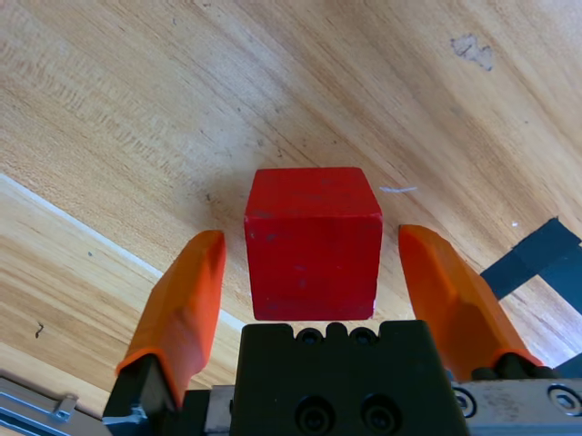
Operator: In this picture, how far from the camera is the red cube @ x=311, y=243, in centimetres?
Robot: Its depth is about 10.4 centimetres.
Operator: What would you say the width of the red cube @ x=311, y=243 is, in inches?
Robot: Around 1.5 inches, I'd say.
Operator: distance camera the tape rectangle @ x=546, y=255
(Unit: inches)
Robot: It's 6.1 inches away.
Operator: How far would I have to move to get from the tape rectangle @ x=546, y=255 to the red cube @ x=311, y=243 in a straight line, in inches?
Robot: They're about 4.6 inches apart.
